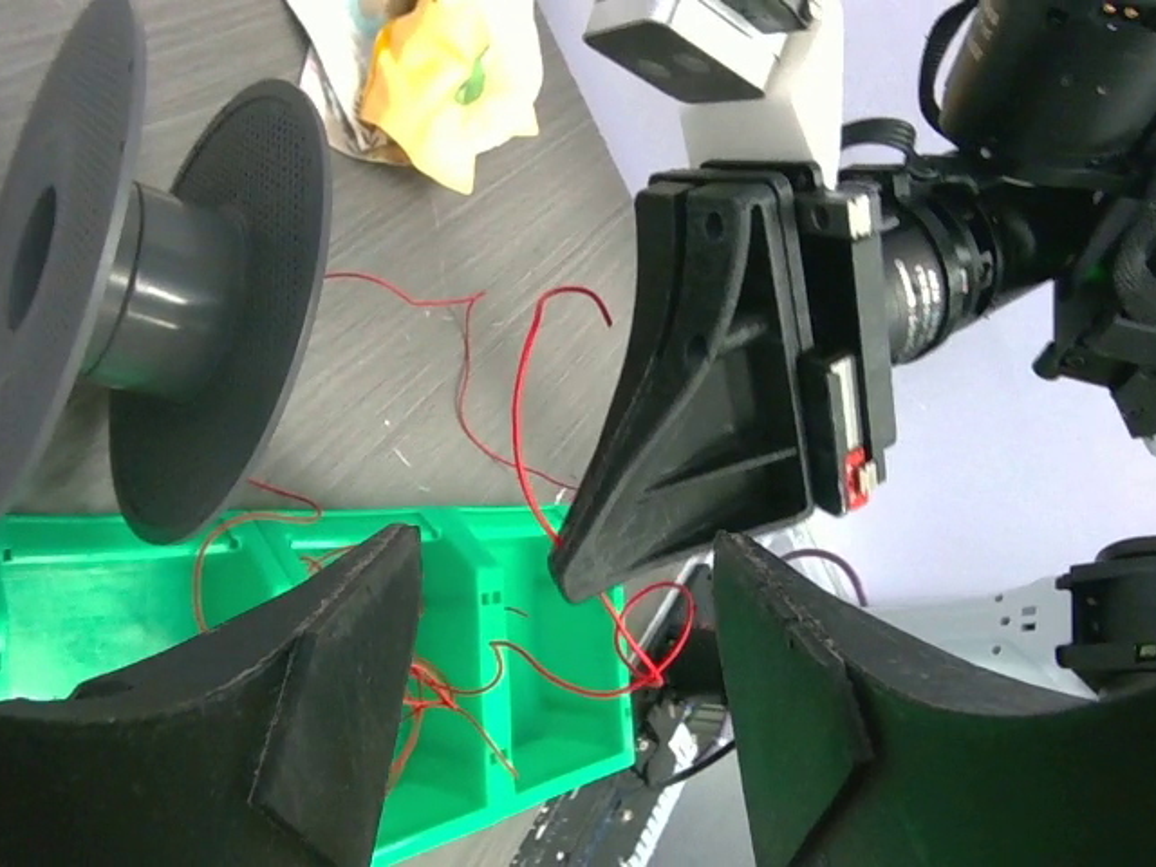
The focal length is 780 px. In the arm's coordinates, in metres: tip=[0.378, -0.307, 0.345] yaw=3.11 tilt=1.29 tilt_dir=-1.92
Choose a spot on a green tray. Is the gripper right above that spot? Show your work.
Green tray: pixel (78, 591)
Going straight down, the gripper lands at: (65, 603)
Error right in the picture ≈ 0.005 m
Error up in the picture ≈ 0.006 m
Picture right, in the arm's axes = (cos(yaw), sin(yaw)) = (cos(3.11), sin(3.11)) = (-1.000, 0.032)
Picture up, in the arm's axes = (-sin(yaw), cos(yaw)) = (-0.032, -1.000)
Move = error right · picture right + error up · picture up = 0.005 · (-1.000, 0.032) + 0.006 · (-0.032, -1.000) = (-0.005, -0.006) m
Goal = tip + move = (0.378, -0.307) + (-0.005, -0.006) = (0.373, -0.313) m
Distance to move = √((-0.005)² + (-0.006)²) = 0.008 m
Lined up (within 0.02 m)? 0.008 < 0.02, so yes
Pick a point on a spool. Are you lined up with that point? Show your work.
Spool: pixel (147, 288)
Going straight down, the gripper lands at: (65, 603)
Error right in the picture ≈ -0.027 m (measured parallel to the ground, though from here the point appears right of the landing spot)
Error up in the picture ≈ 0.103 m
Picture right, in the arm's axes = (cos(yaw), sin(yaw)) = (cos(3.11), sin(3.11)) = (-1.000, 0.032)
Picture up, in the arm's axes = (-sin(yaw), cos(yaw)) = (-0.032, -1.000)
Move = error right · picture right + error up · picture up = -0.027 · (-1.000, 0.032) + 0.103 · (-0.032, -1.000) = (0.024, -0.104) m
Goal = tip + move = (0.378, -0.307) + (0.024, -0.104) = (0.402, -0.411) m
Distance to move = √(0.024² + (-0.104)²) = 0.107 m
Lined up (within 0.02 m)? 0.107 ≥ 0.02, so no
